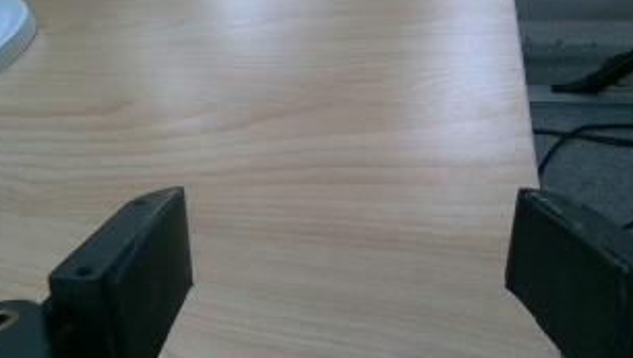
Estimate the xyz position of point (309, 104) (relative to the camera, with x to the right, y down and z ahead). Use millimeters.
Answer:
(-3, -36, 221)

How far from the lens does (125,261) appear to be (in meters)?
0.072

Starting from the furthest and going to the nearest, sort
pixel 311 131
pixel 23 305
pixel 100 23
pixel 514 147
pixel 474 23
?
pixel 100 23, pixel 474 23, pixel 311 131, pixel 514 147, pixel 23 305

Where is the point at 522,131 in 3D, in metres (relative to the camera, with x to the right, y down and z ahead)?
(0.085, -0.020, 0.186)

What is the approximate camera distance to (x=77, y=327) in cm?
6.7

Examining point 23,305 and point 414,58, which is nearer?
point 23,305

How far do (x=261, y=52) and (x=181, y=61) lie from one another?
5.0 centimetres

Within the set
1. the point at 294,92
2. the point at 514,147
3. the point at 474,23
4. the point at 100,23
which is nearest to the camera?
the point at 514,147

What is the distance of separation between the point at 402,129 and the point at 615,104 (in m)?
1.298

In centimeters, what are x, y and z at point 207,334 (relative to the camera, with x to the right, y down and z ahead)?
(-3.4, 4.8, 13.8)

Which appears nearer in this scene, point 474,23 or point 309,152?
point 309,152

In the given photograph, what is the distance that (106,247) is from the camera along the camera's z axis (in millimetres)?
75

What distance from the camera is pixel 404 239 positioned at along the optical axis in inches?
6.06

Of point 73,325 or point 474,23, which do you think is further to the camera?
point 474,23

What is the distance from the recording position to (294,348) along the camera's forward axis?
130 mm

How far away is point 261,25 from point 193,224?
0.169m

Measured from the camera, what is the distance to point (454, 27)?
257 mm

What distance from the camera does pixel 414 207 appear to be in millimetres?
164

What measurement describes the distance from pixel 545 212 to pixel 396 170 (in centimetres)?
9.5

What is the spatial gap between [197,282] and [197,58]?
164mm

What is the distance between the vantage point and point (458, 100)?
20.7cm

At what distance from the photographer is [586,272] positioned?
75mm

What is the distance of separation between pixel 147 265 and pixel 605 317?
0.253 ft
